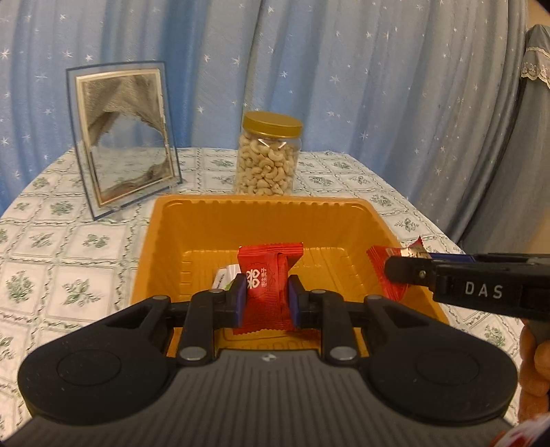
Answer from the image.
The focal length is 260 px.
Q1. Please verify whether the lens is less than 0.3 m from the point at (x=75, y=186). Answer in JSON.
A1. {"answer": false}

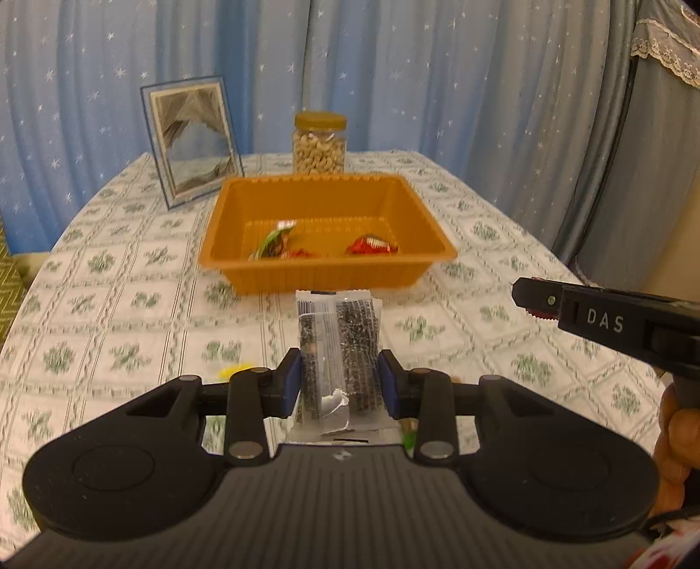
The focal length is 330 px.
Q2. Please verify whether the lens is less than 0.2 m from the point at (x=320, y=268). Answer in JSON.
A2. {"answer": false}

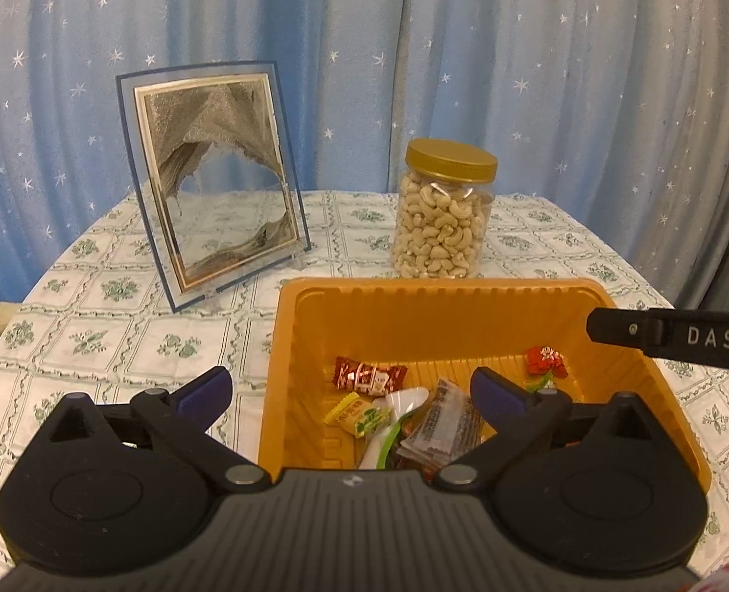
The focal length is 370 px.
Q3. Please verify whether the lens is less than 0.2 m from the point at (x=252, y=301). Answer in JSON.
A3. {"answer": false}

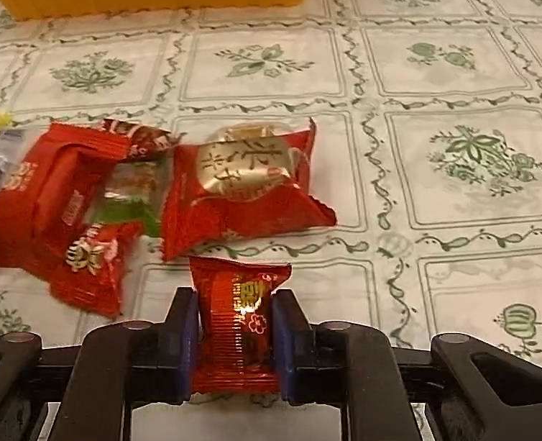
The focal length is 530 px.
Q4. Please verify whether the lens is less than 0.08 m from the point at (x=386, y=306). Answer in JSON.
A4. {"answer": false}

